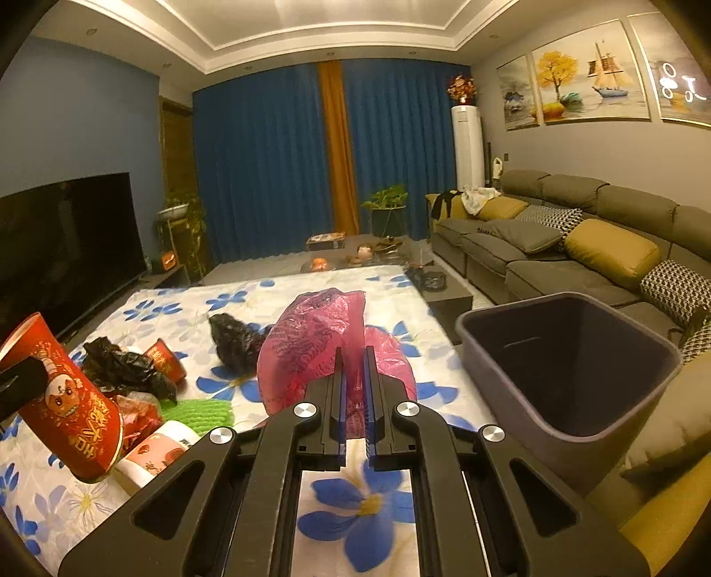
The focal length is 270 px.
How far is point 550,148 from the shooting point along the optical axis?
5.760ft

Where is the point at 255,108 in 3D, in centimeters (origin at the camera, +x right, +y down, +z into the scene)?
(-118.8, -222.2, 266.8)

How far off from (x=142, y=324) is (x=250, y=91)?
3.39m

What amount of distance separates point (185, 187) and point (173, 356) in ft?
10.49

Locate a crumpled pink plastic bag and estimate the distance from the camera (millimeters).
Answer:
(318, 346), 123 millimeters

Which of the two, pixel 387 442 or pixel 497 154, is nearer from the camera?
pixel 387 442

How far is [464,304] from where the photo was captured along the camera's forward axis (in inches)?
39.55

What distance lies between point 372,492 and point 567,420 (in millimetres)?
356

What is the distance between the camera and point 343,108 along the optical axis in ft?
9.07

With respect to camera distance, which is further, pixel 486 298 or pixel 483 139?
pixel 483 139

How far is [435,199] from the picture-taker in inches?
102.68

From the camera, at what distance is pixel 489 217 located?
2164 millimetres

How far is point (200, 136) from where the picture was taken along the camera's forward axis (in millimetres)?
2705

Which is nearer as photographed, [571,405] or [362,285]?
[571,405]

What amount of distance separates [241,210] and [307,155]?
1059mm

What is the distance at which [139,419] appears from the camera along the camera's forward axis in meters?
0.17

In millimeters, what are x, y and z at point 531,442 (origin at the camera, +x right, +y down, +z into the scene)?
(132, 112, 149)

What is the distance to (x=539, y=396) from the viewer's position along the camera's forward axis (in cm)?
35.8
